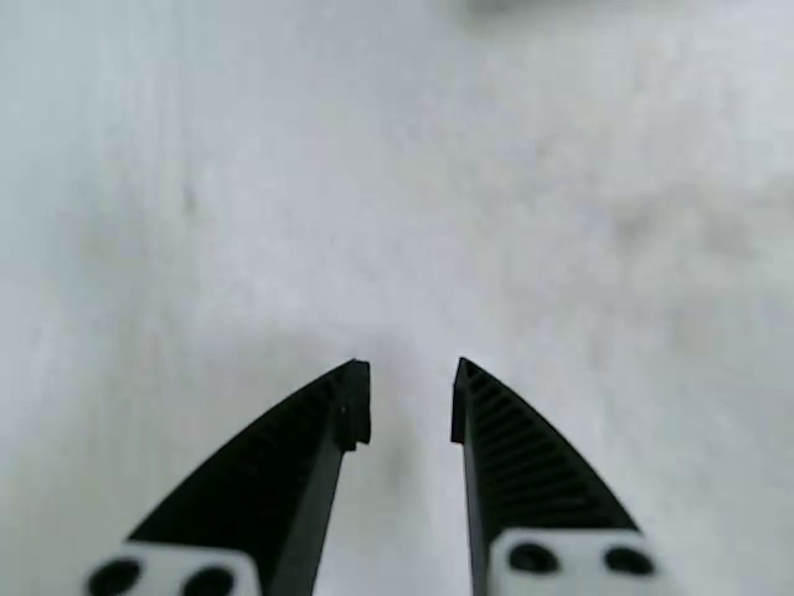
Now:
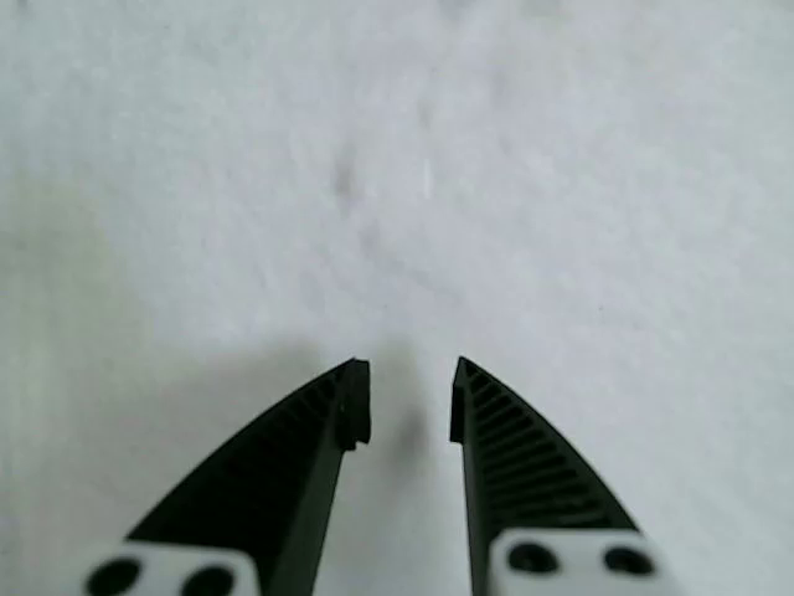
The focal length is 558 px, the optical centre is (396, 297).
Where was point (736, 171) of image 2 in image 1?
out of view
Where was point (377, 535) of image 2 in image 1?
out of view
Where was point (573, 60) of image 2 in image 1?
[754, 299]
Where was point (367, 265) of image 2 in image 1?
hidden
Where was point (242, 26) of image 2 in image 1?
[401, 244]
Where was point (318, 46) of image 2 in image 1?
[477, 268]
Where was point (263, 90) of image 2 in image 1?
[422, 311]
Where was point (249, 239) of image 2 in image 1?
[408, 468]
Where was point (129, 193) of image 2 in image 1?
hidden
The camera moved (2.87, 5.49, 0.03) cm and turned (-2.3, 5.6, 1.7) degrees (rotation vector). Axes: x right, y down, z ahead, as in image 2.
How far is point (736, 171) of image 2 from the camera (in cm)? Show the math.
Match in image 1: out of view, so can't triangulate
Depth ~ 14.1 cm
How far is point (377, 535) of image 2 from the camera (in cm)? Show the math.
Match in image 1: out of view, so can't triangulate
Depth ~ 13.5 cm
